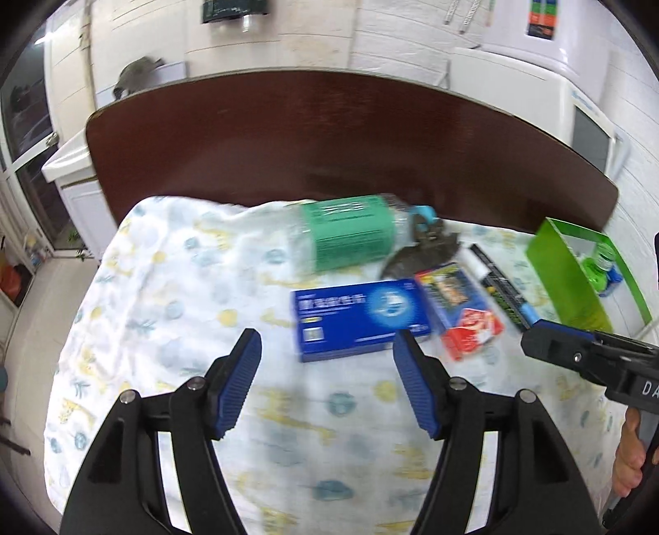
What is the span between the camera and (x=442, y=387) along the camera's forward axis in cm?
7.3

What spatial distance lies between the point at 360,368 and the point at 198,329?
0.439 ft

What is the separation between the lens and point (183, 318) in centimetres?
18.8

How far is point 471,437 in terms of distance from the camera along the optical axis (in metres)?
0.049

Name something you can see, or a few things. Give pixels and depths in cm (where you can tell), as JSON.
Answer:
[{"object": "green-labelled bottle", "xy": [350, 238], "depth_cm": 20.6}, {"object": "green bottle", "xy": [601, 267]}, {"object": "dark brown tabletop", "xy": [329, 145], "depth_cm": 21.5}, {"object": "blue flat box", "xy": [358, 318], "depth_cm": 18.7}, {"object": "cloth", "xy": [185, 308], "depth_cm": 19.5}, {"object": "white monitor", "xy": [576, 119]}]

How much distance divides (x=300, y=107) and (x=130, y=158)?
0.202 m

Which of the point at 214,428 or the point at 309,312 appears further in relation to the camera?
the point at 309,312

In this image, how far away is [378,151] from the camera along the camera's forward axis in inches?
8.63

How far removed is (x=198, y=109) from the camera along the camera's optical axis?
6.95 inches

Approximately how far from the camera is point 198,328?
18.5cm

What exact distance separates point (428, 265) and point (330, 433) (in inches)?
6.81

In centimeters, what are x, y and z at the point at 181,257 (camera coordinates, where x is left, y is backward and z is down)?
(15.7, -23.2, -1.2)

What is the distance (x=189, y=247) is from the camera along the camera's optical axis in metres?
0.242

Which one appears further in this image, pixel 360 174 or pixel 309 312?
pixel 360 174

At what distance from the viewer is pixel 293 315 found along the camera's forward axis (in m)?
0.204

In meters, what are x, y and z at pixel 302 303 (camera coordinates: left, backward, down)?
(0.022, -0.191, 0.026)

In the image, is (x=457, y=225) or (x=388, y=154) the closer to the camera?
(x=388, y=154)

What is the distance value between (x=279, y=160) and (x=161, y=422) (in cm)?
22.9
